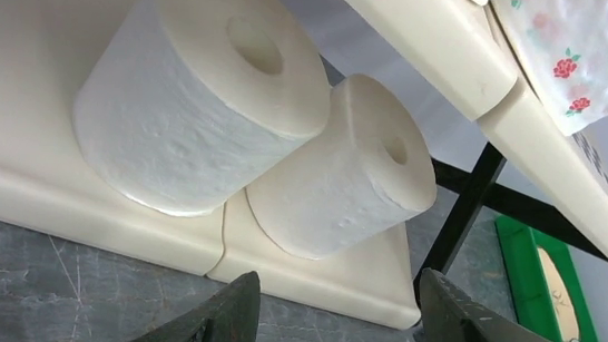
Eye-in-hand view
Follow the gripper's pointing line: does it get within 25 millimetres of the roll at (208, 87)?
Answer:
no
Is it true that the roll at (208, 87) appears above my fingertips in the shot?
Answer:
yes
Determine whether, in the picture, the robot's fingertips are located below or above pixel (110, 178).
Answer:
below
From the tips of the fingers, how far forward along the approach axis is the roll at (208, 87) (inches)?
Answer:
3.5 inches
